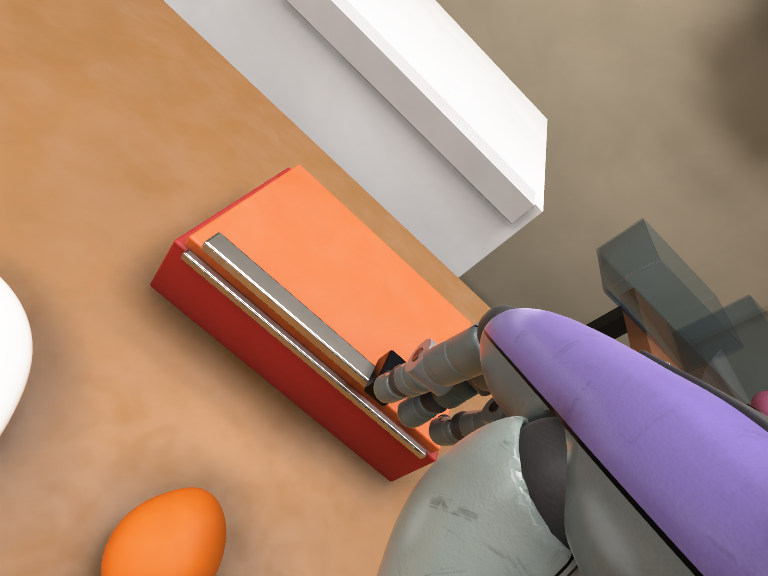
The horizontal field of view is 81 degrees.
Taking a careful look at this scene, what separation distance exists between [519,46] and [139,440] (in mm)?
1811

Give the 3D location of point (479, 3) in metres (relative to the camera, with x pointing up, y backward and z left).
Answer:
(1.027, -1.614, -0.345)

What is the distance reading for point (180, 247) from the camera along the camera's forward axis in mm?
293

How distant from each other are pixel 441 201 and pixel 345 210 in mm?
400

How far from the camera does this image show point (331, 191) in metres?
0.543

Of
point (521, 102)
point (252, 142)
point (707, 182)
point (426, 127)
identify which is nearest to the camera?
point (252, 142)

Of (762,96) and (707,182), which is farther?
(707,182)

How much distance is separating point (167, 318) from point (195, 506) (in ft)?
0.477

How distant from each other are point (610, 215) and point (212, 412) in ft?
6.305

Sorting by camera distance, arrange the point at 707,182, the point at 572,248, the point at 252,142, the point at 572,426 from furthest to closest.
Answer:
the point at 572,248 > the point at 707,182 > the point at 252,142 > the point at 572,426

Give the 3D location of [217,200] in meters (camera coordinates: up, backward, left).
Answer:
(0.081, -0.414, 0.154)

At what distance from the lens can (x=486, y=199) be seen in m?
0.759

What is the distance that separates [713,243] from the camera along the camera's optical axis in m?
1.795

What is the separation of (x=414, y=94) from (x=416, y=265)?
300mm

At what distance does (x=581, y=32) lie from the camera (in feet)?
5.144

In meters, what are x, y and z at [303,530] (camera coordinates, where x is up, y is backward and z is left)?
(-0.160, -0.296, 0.053)

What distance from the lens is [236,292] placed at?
0.979 ft

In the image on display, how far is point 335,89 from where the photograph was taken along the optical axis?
740 millimetres

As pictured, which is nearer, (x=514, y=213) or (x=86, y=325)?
(x=86, y=325)

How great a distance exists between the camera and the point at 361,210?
22.11 inches

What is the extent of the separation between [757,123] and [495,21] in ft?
3.209

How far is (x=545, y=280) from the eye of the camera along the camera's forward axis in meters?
2.101
